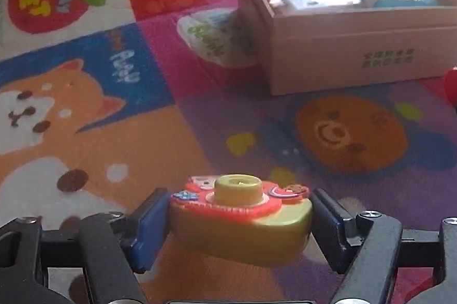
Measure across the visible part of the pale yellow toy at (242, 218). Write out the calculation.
Actual size: about 4.9 cm
Opposite edges: (171, 204), (309, 231)
Size in the image = sqrt((309 - 171)^2 + (231 - 204)^2) = 141 px
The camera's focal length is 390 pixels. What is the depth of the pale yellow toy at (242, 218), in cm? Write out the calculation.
Distance from the camera = focal length * actual size / size in the image = 390 * 4.9 / 141 = 13.6 cm
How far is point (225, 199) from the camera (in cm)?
13.1
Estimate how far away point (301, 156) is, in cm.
25.5
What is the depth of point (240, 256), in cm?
12.3
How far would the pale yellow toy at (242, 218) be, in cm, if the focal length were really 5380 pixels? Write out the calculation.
Distance from the camera = focal length * actual size / size in the image = 5380 * 4.9 / 141 = 187.0 cm
